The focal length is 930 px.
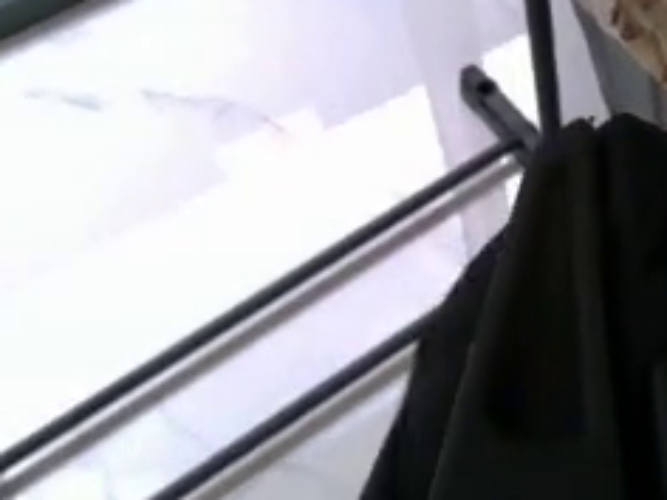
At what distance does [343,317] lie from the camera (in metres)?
1.099

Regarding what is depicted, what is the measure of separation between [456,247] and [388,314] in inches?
4.50

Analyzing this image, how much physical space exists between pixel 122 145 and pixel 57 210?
11.8 centimetres

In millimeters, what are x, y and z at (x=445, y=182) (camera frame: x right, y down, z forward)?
(137, -83, 1134)

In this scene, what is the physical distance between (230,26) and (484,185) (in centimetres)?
48.4

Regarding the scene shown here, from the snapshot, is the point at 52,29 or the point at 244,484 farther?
the point at 52,29

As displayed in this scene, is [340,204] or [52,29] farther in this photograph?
[52,29]

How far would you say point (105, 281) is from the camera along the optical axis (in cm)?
120.3

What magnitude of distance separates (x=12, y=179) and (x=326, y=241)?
1.471 ft

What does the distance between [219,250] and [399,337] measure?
27.3 centimetres

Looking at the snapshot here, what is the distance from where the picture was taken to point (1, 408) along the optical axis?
1142mm

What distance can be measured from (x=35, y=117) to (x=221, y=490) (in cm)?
62.9

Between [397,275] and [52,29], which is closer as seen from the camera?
[397,275]

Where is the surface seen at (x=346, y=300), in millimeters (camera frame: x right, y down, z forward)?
(18, 59, 1109)

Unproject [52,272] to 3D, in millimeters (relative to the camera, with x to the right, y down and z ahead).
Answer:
(-335, 25, 1226)

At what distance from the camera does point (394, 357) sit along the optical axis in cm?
104.7

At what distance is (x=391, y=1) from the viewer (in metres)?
1.351

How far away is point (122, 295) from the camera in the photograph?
1.184 meters

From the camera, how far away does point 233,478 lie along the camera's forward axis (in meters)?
1.031

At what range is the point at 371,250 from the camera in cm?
113.6

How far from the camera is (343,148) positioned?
1.229 m
